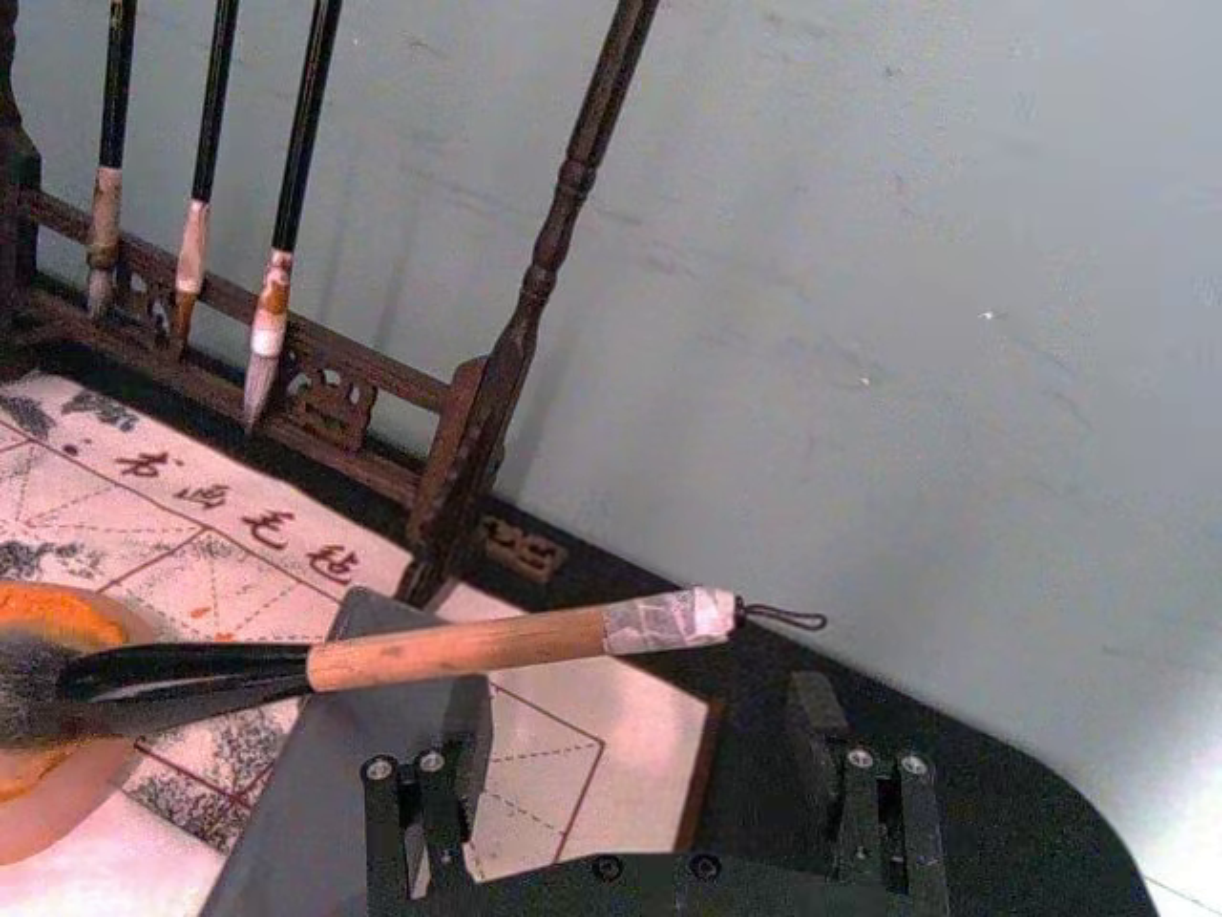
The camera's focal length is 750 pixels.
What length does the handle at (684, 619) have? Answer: 0.115 m.
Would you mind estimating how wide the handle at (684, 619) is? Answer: 0.012 m.
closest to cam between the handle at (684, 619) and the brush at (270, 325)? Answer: The handle.
